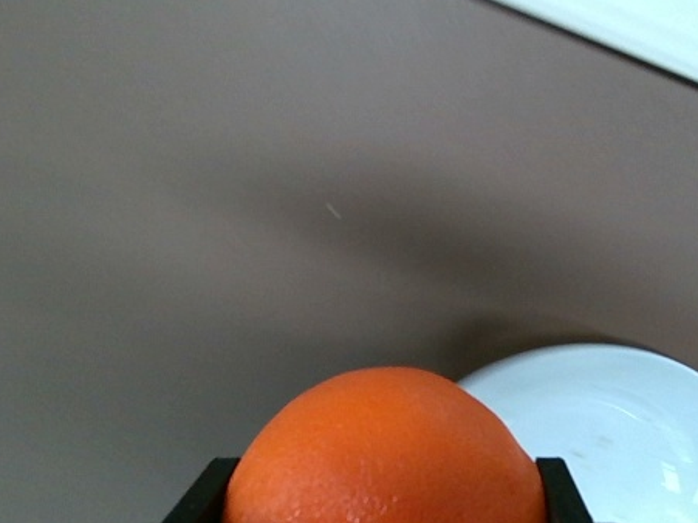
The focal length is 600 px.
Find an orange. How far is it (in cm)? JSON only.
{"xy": [384, 497], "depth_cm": 11.7}
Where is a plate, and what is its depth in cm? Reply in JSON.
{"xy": [663, 454], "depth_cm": 35.7}
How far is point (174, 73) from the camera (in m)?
0.296
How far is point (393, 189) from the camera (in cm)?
31.7
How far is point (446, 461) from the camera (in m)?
0.124
